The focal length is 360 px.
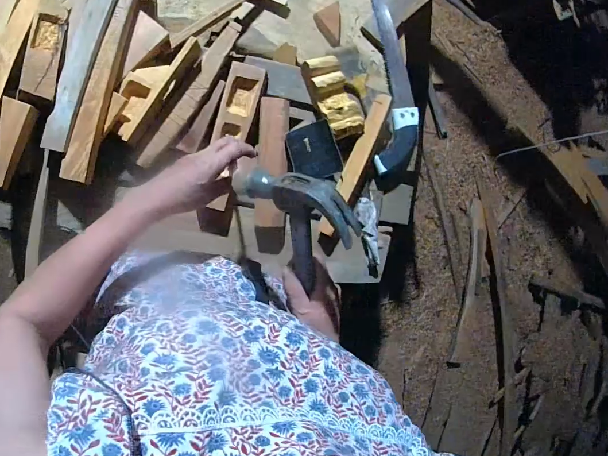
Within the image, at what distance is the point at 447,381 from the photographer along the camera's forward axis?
1.491 meters

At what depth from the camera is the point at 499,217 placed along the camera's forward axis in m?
1.632

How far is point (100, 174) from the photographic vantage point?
51.0 centimetres

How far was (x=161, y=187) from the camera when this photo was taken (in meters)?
0.357

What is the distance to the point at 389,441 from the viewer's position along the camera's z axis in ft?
0.725

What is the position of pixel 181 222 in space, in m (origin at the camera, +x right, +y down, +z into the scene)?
(-0.206, -0.008, 0.574)

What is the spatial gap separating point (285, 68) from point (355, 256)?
37.8 centimetres

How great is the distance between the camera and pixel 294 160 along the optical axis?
60.5cm

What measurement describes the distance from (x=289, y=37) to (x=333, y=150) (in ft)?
0.843

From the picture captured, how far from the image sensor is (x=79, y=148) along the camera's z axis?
0.429m

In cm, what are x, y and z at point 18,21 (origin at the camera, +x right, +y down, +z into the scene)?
(-49.1, -37.2, 39.7)

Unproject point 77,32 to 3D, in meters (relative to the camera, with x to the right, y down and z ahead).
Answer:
(-0.357, -0.323, 0.427)

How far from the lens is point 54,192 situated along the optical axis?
497 mm

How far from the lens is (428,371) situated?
1496 mm

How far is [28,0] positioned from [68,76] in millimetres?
243
